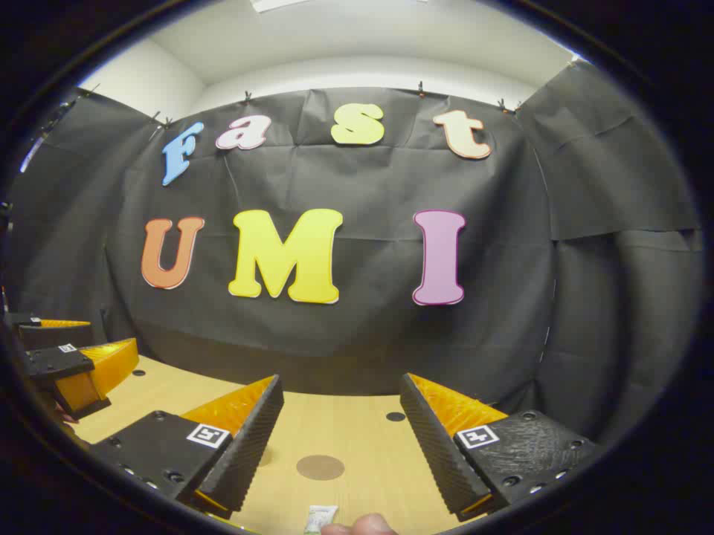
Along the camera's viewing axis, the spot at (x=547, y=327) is 59.8 centimetres out.
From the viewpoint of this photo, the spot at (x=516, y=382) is 60.5 centimetres away.
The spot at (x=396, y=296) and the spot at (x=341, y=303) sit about 15.7 centimetres from each other.
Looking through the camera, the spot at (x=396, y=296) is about 66.3 centimetres away.
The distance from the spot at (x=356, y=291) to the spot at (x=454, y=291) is 28.4 centimetres.
